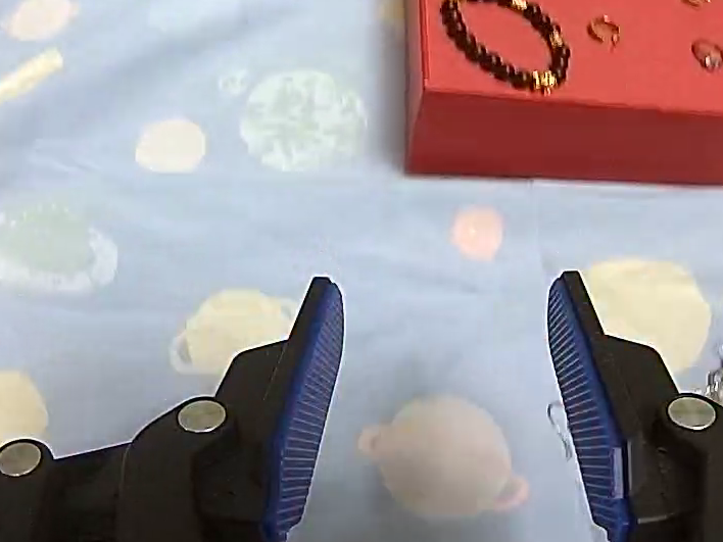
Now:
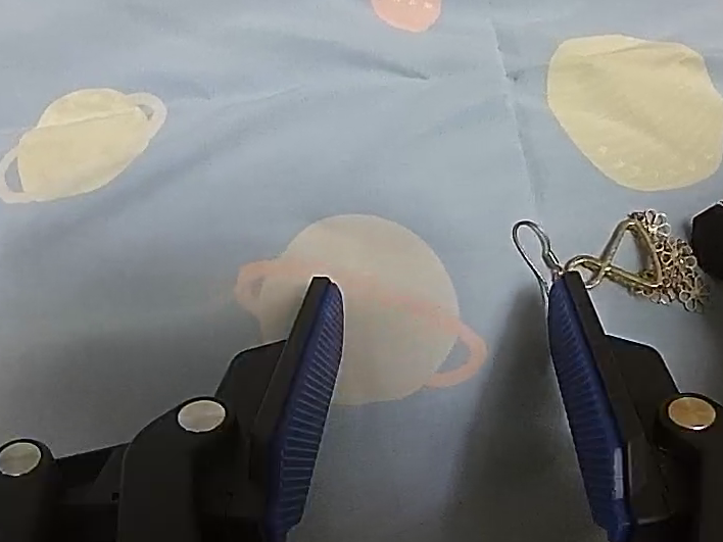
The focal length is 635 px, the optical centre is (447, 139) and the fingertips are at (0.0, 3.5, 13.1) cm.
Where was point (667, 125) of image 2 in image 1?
[662, 329]
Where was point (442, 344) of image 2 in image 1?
[497, 482]
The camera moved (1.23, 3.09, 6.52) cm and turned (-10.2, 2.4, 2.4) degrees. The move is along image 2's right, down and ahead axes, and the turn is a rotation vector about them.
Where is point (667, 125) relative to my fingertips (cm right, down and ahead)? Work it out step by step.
Match in image 1: (662, 329)
Lens distortion: too large to triangulate
Estimated depth ≈ 16.4 cm
Right of the camera ≈ 5.9 cm
Down from the camera ≈ -0.4 cm
From the fingertips = (right, down, depth) − fingertips = (5.9, -0.4, 16.4) − (0.0, 3.5, 13.1) = (5.9, -3.9, 3.3) cm
Would closing now pinch that exact spot? no
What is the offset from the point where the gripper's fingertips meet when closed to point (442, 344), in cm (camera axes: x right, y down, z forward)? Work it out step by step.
Match in image 1: (497, 482)
Lens distortion: too large to triangulate
Estimated depth ≈ 12.7 cm
Right of the camera ≈ -0.1 cm
Down from the camera ≈ 4.3 cm
From the fingertips = (right, down, depth) − fingertips = (-0.1, 4.3, 12.7) − (0.0, 3.5, 13.1) = (-0.1, 0.8, -0.4) cm
Would closing now pinch that exact spot? yes
